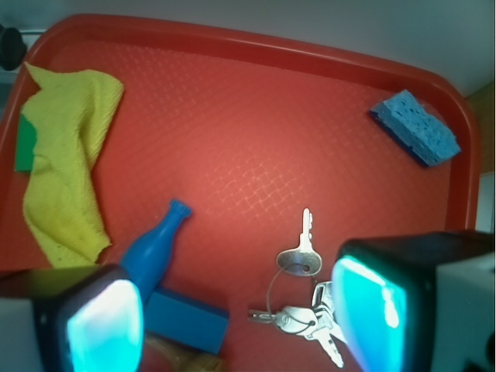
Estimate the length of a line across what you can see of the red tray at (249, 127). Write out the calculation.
Actual size ≈ 22.2 cm
Opposite edges: (226, 307), (265, 36)
Apparent size = sqrt((265 - 226)^2 + (307 - 36)^2) = 274 px
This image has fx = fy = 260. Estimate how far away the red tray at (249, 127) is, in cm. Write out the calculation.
Depth = focal length * actual size / apparent size = 260 * 22.2 / 274 = 21.1 cm
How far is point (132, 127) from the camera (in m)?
0.214
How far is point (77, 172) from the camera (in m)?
0.187
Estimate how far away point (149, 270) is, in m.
0.179
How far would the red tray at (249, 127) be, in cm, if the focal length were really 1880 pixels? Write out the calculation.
Depth = focal length * actual size / apparent size = 1880 * 22.2 / 274 = 152.3 cm
